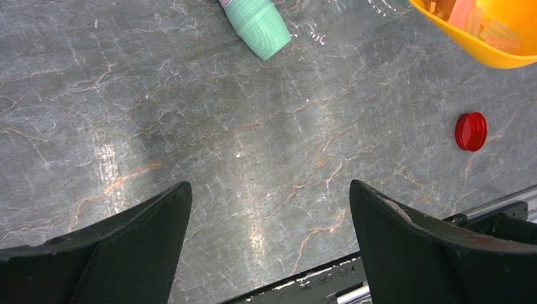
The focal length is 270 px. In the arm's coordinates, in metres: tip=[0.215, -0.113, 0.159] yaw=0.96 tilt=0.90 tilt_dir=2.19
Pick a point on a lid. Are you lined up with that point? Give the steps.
Lid: at (471, 130)
Where the gripper would land if lowered straight down: (214, 163)
Gap right in the picture ~ 0.418 m
Gap up in the picture ~ 0.035 m
Picture right, in the arm's axes = (cos(yaw), sin(yaw)) = (cos(0.96), sin(0.96)) = (0.574, 0.819)
Picture up, in the arm's axes = (-sin(yaw), cos(yaw)) = (-0.819, 0.574)
Move = gap right * picture right + gap up * picture up = 0.418 * (0.574, 0.819) + 0.035 * (-0.819, 0.574) = (0.211, 0.362) m
New position = tip + move = (0.215, -0.113) + (0.211, 0.362) = (0.426, 0.249) m
Distance to move = sqrt(0.211**2 + 0.362**2) = 0.419 m
Lined up (within 0.02 m)? 0.419 >= 0.02, so no
